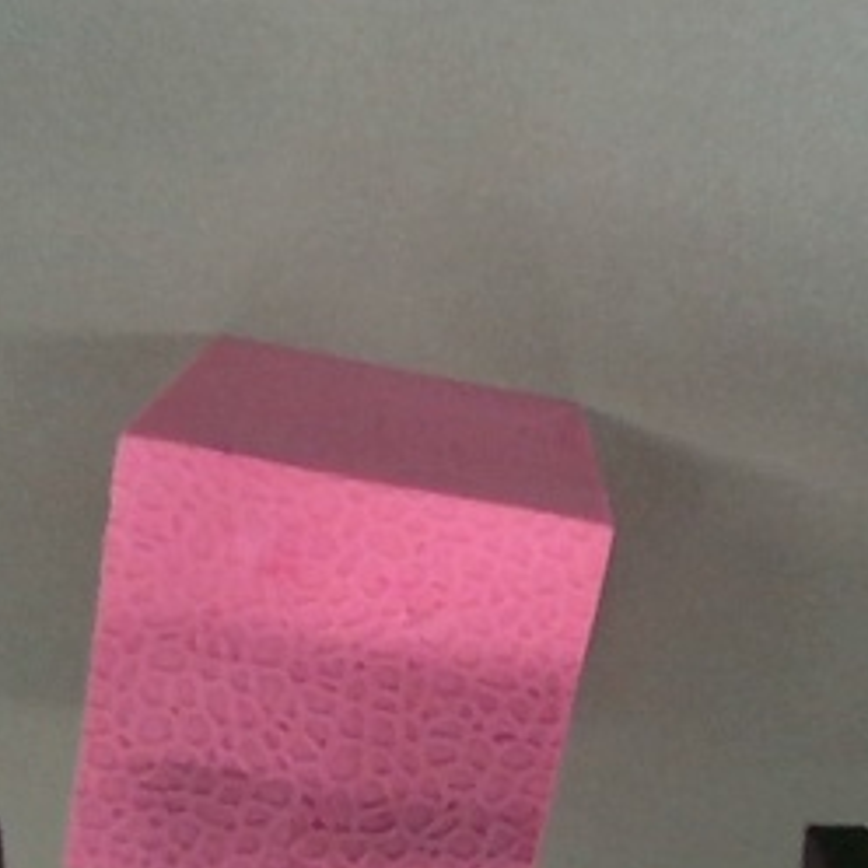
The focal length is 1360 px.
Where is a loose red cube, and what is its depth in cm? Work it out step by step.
Location: (337, 656)
Edge pixels: (100, 602), (580, 682)
Apparent size = sqrt((580 - 100)^2 + (682 - 602)^2) = 487 px
True size: about 5.8 cm
Distance from the camera = focal length * true size / apparent size = 1360 * 5.8 / 487 = 16.2 cm
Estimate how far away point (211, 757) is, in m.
0.165
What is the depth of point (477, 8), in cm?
20.4
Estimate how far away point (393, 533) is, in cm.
16.0
